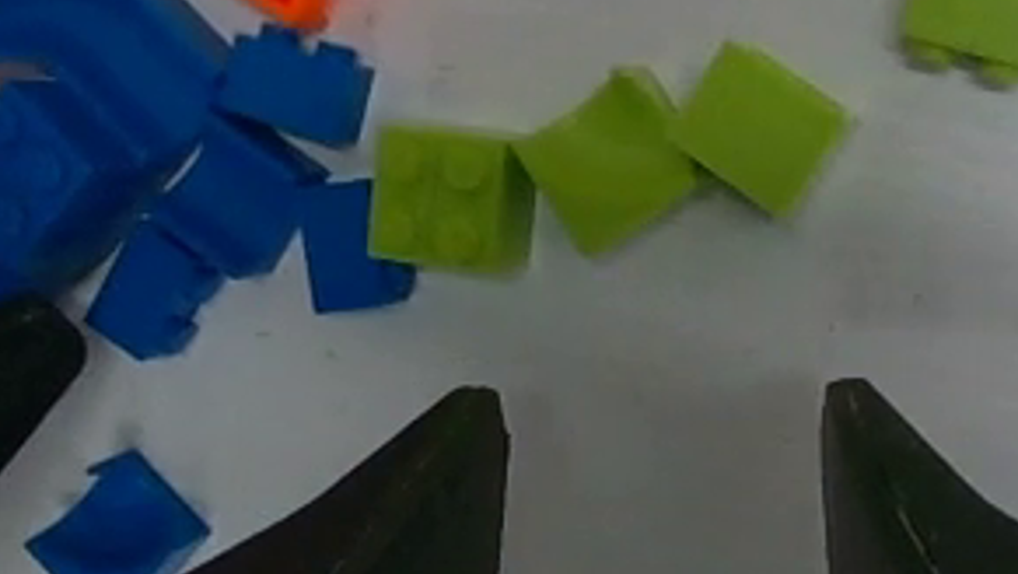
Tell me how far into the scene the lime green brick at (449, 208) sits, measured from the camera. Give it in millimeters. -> I'd estimate 162mm.
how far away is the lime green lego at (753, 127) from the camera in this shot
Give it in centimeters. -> Maybe 14.8cm.
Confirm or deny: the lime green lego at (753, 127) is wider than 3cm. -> No.
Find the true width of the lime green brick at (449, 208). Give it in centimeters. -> That'd be about 1.8cm.
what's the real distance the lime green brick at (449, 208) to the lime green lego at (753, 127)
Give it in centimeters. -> The distance is about 3.9cm.
